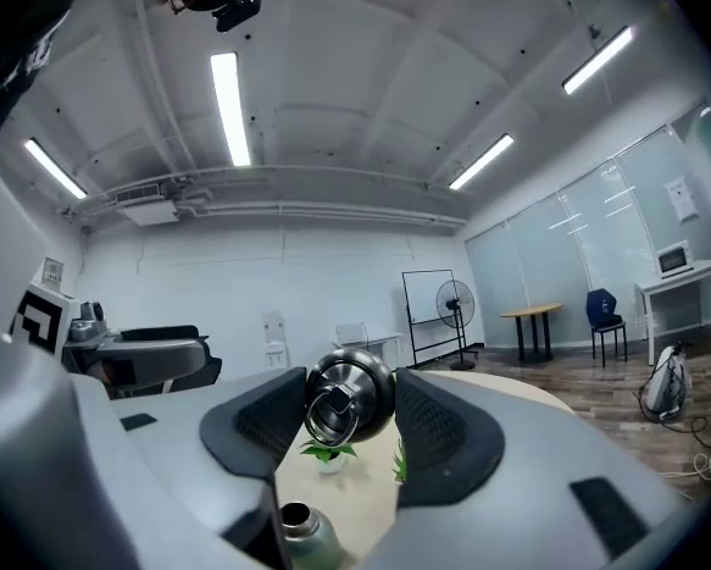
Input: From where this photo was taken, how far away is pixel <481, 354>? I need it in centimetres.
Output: approximately 291 cm
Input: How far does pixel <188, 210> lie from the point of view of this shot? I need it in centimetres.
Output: approximately 216 cm
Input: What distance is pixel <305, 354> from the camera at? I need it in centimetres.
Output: approximately 250 cm
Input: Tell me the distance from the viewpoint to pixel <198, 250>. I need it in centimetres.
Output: approximately 231 cm
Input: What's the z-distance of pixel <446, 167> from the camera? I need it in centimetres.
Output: approximately 294 cm
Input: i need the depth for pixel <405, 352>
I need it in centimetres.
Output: approximately 300 cm
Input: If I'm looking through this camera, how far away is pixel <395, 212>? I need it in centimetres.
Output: approximately 290 cm
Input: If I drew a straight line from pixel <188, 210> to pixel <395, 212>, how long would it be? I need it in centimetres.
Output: approximately 337 cm
